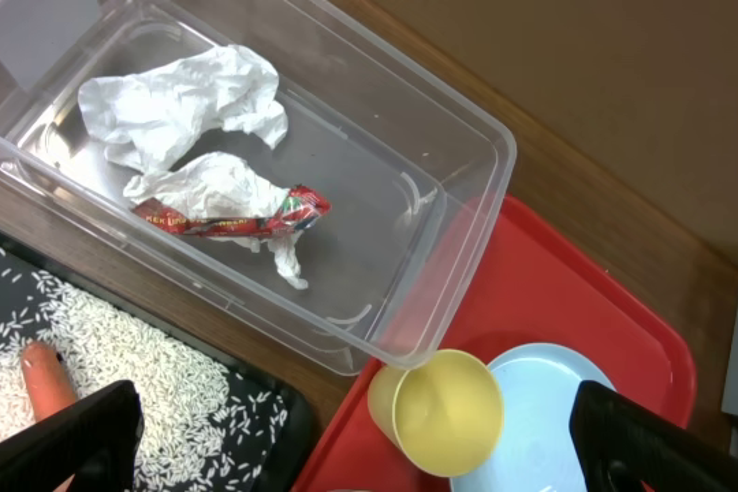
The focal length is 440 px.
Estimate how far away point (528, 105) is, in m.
0.458
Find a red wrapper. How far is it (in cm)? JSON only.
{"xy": [306, 205], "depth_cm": 30.3}
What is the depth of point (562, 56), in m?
0.393
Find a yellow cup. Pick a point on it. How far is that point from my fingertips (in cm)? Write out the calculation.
Where the fingertips would meet: at (355, 404), depth ≈ 9.5 cm
Yellow cup: at (436, 407), depth ≈ 32.3 cm
Ahead = object depth - fingertip depth = 32.3 - 9.5 = 22.8 cm
Right of the fingertips ≈ 5.7 cm
Down from the fingertips ≈ 8.3 cm
Distance = √(ahead² + right² + down²) = √(22.8² + 5.7² + 8.3²) = 24.9 cm
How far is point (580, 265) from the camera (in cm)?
42.7
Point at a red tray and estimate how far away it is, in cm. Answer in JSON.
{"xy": [543, 298], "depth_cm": 41.6}
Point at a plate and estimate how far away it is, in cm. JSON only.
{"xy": [540, 371], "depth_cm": 39.5}
